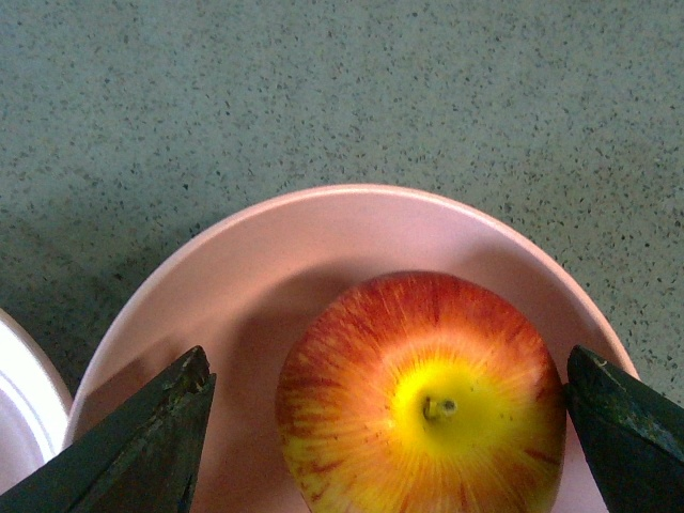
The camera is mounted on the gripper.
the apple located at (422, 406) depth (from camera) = 8.7 centimetres.
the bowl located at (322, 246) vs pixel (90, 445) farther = The bowl located at (322, 246).
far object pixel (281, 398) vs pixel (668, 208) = Pixel (668, 208).
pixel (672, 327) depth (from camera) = 16.8 centimetres.
